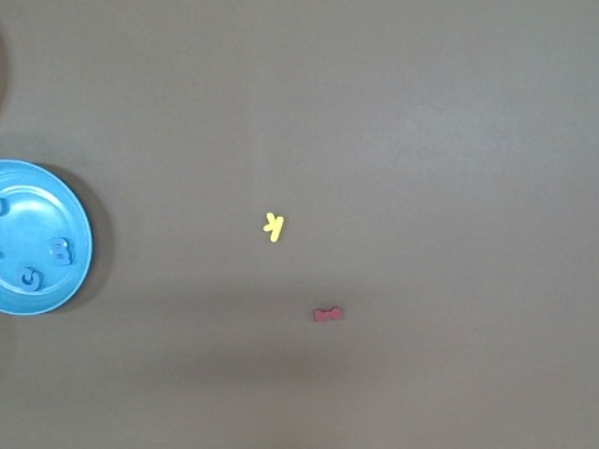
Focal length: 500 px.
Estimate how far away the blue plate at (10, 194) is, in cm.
64.3
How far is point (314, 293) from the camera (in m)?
0.649
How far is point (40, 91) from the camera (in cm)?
61.8
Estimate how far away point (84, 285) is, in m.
0.661
